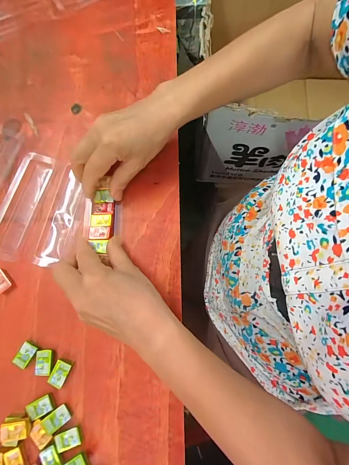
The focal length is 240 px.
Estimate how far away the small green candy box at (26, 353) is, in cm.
26.8
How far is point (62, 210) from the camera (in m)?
0.299
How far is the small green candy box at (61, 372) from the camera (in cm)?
26.5
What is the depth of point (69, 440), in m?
0.249
